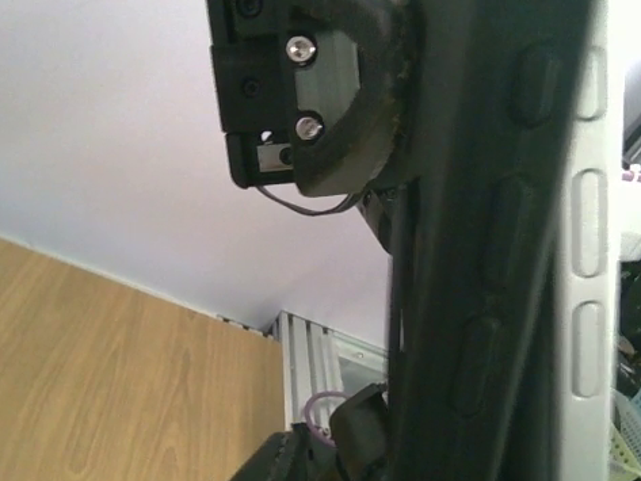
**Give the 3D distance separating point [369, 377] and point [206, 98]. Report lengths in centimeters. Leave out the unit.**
43.8

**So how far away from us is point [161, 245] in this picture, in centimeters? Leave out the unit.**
71.9

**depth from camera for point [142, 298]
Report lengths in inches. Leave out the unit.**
26.0

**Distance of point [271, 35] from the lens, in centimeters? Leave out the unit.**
16.5

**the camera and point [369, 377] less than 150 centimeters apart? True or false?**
True.

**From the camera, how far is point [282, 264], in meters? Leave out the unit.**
0.750

